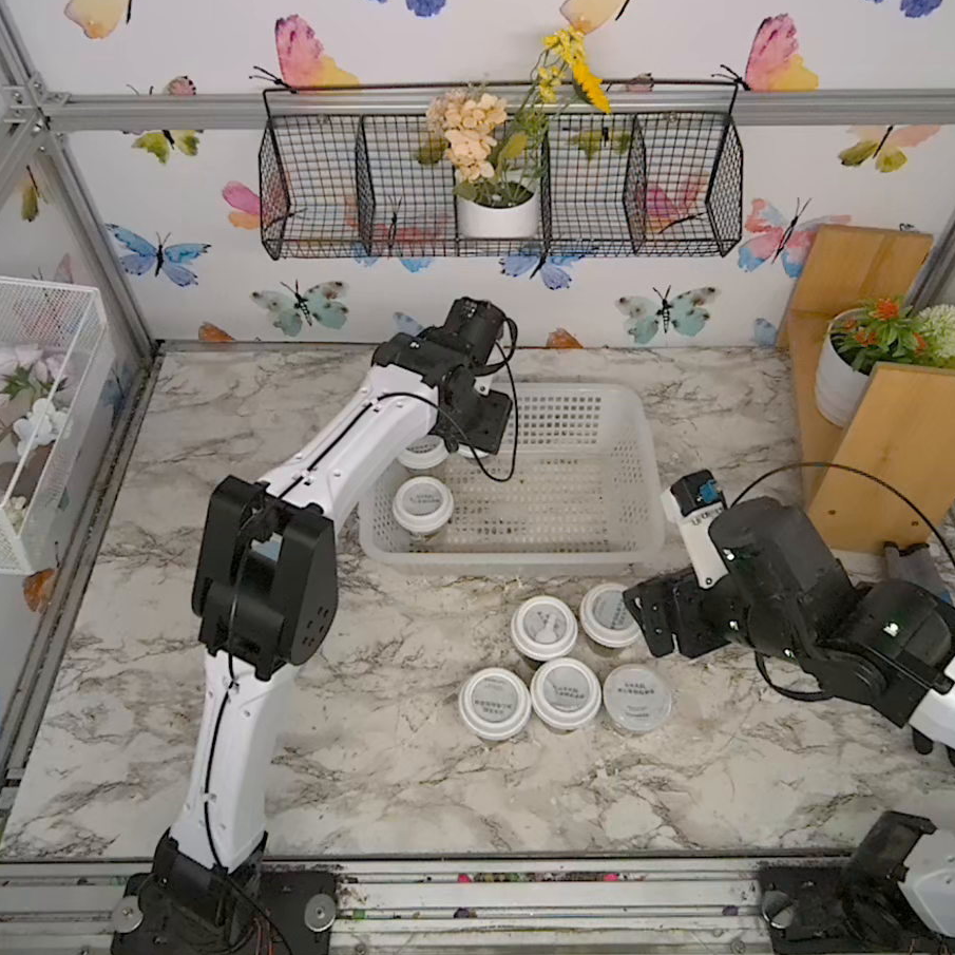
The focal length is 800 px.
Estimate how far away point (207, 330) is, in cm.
125.1
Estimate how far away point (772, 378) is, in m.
1.200
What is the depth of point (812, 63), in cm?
94.4
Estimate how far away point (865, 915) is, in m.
0.664
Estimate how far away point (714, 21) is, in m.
0.908
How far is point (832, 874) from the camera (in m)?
0.768
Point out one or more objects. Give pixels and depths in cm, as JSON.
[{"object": "yogurt cup", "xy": [541, 627], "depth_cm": 87.1}, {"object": "pink artificial flower stem", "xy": [20, 389], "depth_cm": 76.6}, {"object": "aluminium base rail", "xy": [339, 915], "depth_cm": 75.2}, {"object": "white pot green plant", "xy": [856, 339], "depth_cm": 94.3}, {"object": "wooden corner shelf", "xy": [913, 446], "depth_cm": 85.8}, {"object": "white pot beige flowers", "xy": [494, 147], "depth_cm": 84.1}]
